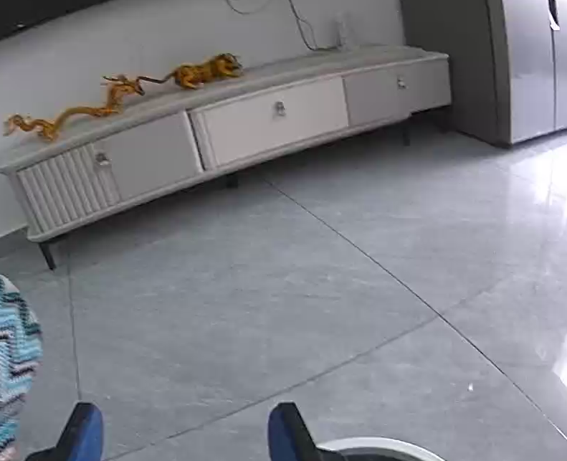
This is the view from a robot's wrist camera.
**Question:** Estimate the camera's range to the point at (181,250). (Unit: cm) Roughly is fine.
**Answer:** 131 cm.

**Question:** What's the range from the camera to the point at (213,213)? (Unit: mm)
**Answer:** 1485 mm.

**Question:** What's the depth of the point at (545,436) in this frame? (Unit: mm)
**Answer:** 612 mm.

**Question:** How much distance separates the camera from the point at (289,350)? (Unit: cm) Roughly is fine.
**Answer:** 89 cm.

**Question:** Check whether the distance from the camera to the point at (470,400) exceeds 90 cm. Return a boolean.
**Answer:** False

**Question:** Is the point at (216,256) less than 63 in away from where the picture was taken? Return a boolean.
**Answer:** True

